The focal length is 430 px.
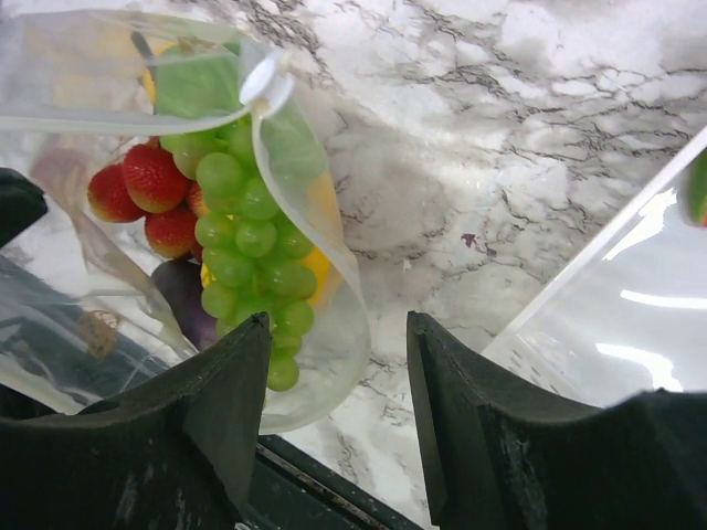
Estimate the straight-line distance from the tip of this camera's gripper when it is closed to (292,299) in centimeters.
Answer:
7.0

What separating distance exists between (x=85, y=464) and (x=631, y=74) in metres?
0.306

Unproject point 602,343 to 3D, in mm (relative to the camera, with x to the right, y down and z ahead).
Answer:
(151, 47, 264)

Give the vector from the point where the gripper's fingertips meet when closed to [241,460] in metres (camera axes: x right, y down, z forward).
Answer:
(-0.023, 0.029, -0.042)

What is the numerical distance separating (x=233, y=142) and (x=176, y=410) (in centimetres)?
14.1

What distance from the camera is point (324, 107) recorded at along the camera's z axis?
1.040ft

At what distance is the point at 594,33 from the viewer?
0.829 feet

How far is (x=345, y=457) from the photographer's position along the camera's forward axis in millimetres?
337

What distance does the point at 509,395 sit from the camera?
0.251 feet

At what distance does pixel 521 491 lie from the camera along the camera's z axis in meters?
0.055

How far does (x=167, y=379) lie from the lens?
9.0 centimetres

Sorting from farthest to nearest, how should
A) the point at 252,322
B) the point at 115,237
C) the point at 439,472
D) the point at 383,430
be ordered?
1. the point at 115,237
2. the point at 383,430
3. the point at 252,322
4. the point at 439,472

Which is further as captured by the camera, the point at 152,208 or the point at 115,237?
the point at 115,237

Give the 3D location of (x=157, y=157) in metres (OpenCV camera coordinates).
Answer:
(-0.115, -0.064, 0.247)

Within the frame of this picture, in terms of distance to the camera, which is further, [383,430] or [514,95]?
[383,430]

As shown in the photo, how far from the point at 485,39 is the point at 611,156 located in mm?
107

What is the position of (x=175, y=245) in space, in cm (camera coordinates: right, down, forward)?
(-11.9, -1.5, 28.2)

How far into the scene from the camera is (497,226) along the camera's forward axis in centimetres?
28.2

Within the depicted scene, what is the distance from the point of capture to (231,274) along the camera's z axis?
0.196 metres

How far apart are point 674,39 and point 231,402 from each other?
11.65 inches

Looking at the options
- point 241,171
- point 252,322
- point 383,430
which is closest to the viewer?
point 252,322

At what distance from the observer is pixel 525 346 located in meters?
0.282

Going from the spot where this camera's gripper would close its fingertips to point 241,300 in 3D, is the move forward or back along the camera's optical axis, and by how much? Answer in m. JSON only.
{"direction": "forward", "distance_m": 0.054}

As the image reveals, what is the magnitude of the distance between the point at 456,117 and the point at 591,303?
146 millimetres

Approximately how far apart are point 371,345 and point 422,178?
0.125m

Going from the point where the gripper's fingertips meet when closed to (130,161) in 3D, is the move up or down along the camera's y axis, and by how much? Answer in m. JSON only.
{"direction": "up", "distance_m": 0.079}

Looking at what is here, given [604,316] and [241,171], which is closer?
[241,171]
